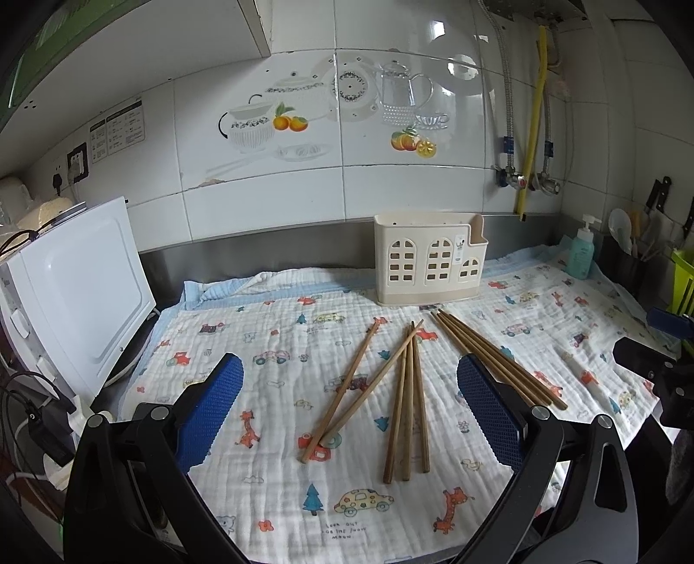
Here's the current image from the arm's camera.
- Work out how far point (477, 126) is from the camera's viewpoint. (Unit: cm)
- 47.9 cm.
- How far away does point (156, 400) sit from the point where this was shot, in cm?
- 25.9 cm.
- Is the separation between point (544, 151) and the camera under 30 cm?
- No.
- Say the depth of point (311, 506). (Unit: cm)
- 17.0 cm.
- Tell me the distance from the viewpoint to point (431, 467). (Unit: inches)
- 7.9 in.
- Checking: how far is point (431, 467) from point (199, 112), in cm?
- 64.8 cm.
